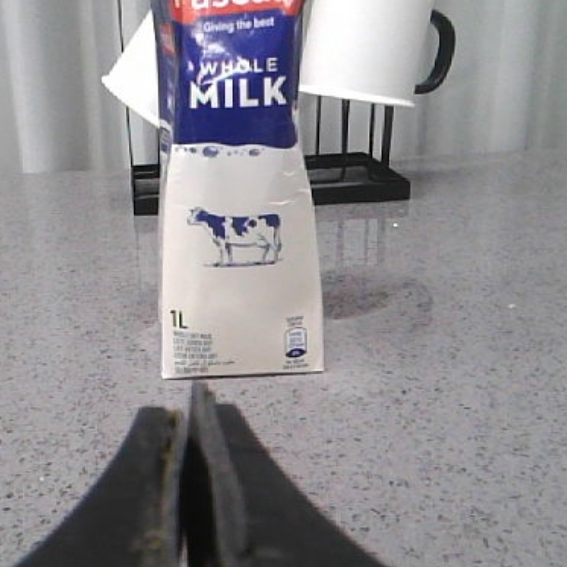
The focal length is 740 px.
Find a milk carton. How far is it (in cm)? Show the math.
Pixel: (239, 180)
Edges: (163, 165), (304, 165)
Size in pixels = 304 − 163 = 141 px
True size ≈ 5.7 cm
Distance = focal length × true size ÷ size in pixels = 740 × 5.7 ÷ 141 = 29.9 cm
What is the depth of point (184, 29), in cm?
28.0
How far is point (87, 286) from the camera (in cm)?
46.0
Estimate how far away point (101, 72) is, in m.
0.76
